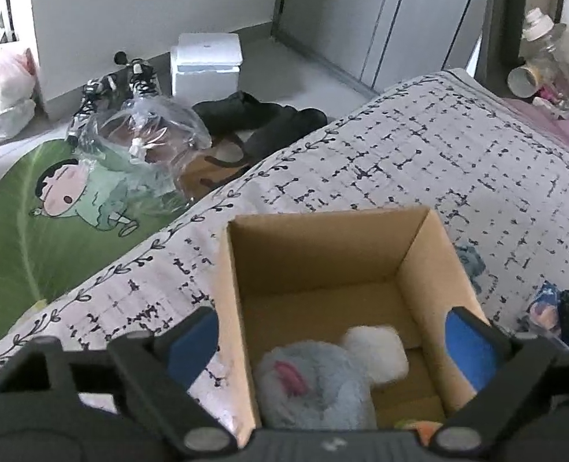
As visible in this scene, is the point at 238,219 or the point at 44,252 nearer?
the point at 238,219

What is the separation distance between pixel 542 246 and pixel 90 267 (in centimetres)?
83.8

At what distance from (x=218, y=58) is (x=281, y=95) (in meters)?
0.26

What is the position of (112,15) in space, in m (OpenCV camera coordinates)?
(-0.518, -0.613, 1.070)

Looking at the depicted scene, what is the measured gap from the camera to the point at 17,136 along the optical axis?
1.08 m

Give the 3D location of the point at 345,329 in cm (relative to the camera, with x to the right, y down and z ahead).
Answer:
(4.8, 8.0, 33.8)

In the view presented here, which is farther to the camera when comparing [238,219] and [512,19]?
[512,19]

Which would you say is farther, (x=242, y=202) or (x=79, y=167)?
(x=79, y=167)

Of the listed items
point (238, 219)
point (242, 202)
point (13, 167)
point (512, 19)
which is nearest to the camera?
point (238, 219)

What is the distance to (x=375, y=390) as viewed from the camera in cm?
31.0

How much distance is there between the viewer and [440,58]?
115.1 cm

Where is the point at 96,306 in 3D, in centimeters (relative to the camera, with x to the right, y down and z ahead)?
(-15.3, 6.1, 32.2)

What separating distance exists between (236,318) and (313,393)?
6.7 centimetres

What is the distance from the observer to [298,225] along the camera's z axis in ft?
0.97

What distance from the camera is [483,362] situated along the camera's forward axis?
0.11 m

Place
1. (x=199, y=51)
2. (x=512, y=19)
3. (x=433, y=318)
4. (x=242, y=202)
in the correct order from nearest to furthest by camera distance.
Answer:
(x=433, y=318)
(x=242, y=202)
(x=512, y=19)
(x=199, y=51)

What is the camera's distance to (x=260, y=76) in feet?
4.64

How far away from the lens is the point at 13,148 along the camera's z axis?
104.7 cm

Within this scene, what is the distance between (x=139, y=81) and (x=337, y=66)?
710 millimetres

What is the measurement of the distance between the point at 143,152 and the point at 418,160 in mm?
775

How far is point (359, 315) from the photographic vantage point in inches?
13.68

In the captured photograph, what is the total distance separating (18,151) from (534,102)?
4.221 feet

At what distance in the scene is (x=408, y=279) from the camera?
1.144ft
